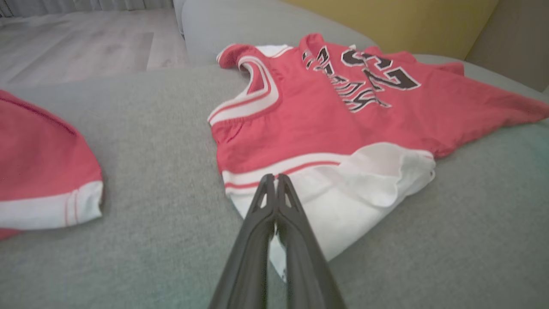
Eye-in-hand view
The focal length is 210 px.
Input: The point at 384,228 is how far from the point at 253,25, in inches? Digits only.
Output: 25.2
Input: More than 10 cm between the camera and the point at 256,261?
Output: Nope.
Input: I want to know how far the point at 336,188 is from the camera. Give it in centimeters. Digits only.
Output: 13.2
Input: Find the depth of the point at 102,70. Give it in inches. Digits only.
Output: 45.8
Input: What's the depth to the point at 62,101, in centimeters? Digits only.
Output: 20.9
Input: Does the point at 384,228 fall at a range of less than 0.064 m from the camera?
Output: Nope.
